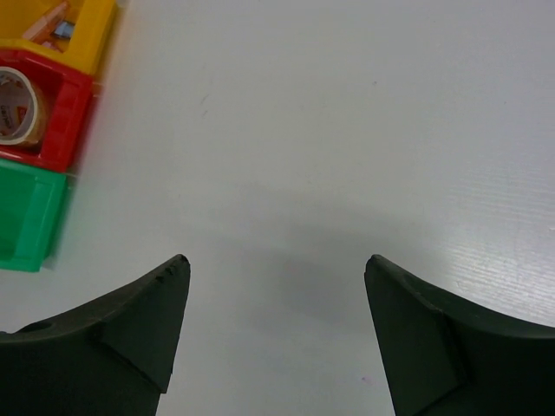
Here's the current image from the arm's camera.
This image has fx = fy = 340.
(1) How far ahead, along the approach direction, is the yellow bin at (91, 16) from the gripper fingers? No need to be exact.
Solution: The yellow bin is 36 cm ahead.
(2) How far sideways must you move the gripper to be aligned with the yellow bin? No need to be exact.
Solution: Roughly 22 cm left for the yellow bin.
